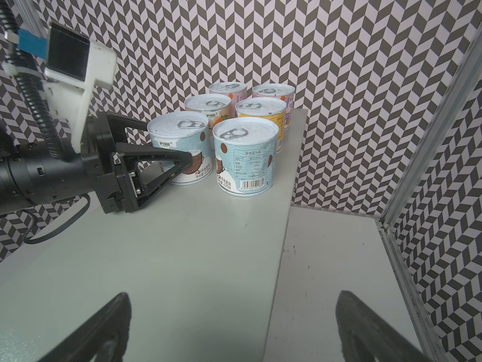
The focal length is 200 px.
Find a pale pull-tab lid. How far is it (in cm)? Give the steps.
Pixel: (237, 132)
Edge pixels: (219, 136), (247, 130)
Size in the image = √((247 - 219)² + (136 - 130)²) = 29 px
Real size ≈ 3.2 cm
Depth = focal length × real size / size in the image = 200 × 3.2 / 29 = 22.1 cm
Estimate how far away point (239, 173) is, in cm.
22.1
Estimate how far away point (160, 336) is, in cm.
13.2
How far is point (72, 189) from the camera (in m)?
0.199
